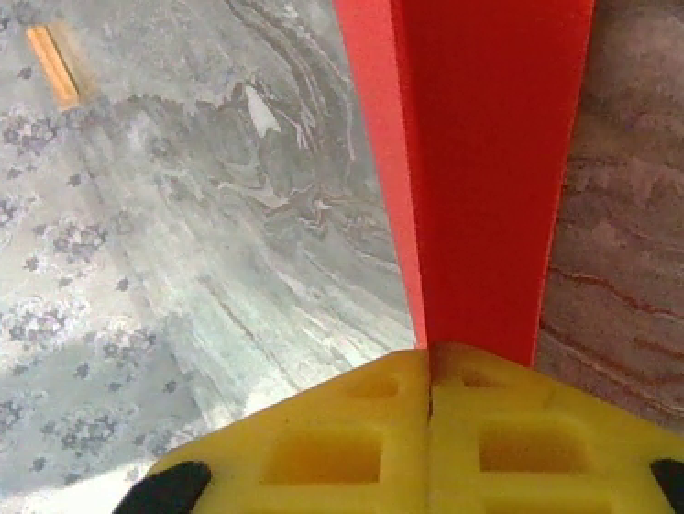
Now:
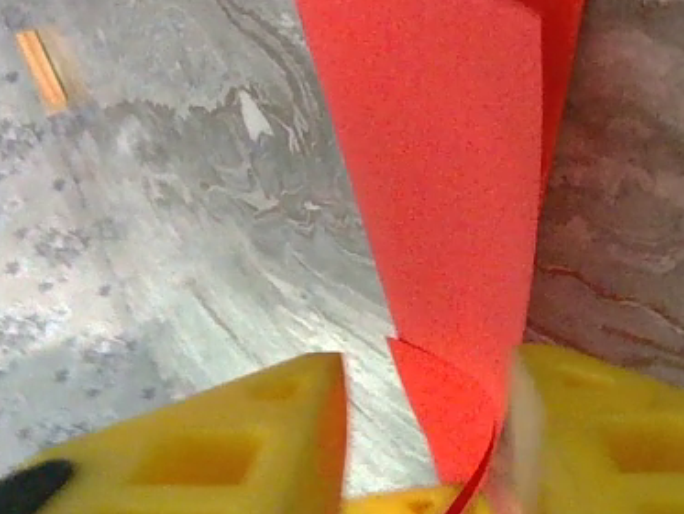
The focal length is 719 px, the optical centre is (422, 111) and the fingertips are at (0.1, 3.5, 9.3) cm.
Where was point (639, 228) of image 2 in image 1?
[675, 235]
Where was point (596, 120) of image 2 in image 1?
[626, 116]
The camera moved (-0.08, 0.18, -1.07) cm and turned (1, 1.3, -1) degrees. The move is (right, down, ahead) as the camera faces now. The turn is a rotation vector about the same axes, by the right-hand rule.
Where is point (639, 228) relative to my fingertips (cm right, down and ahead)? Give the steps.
In image 1: (675, 235)
Lens distortion: small
With the camera's turn undone = (675, 235) rotated by (-1, -1.3, 1) degrees = (655, 251)
Disparity in y = 251 - 228 = 23 px
Pixels from centre = 251 - 111 = 140 px
Depth = (focal length * move down - pixels from centre * move ahead) / disparity = (719 * 0.18 - 140 * (-1.07)) / 23 = (129.42 - (-149.8)) / 23 = 279.22 / 23 = 12.1 cm
Right of the camera = (x - centre x) * depth / focal length = (639 - 422) * 12.1 / 719 = 3.7 cm
Down from the camera = (y - centre y) * depth / focal length = (228 - 111) * 12.1 / 719 = 2.0 cm
From the fingertips = (right, down, depth) - fingertips = (3.7, 2.0, 12.1) - (0.1, 3.5, 9.3) = (3.6, -1.5, 2.8) cm
Would the fingertips close on that exact spot? no
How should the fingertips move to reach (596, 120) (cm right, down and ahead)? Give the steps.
In image 1: (626, 116)
Lens distortion: small
With the camera's turn undone = (626, 116) rotated by (-1, -1.3, 1) degrees = (608, 132)
Disparity in x = 608 - 596 = 12 px
Pixels from centre = 608 - 422 = 186 px
Depth = (focal length * move right - pixels from centre * move ahead) / disparity = (719 * (-0.08) - 186 * (-1.07)) / 12 = (-57.52 - (-199.02)) / 12 = 141.5 / 12 = 11.8 cm
Right of the camera = (x - centre x) * depth / focal length = (596 - 422) * 11.8 / 719 = 2.9 cm
Down from the camera = (y - centre y) * depth / focal length = (120 - 111) * 11.8 / 719 = 0.1 cm
From the fingertips = (right, down, depth) - fingertips = (2.9, 0.1, 11.8) - (0.1, 3.5, 9.3) = (2.8, -3.4, 2.5) cm
Would the fingertips close on that exact spot? no
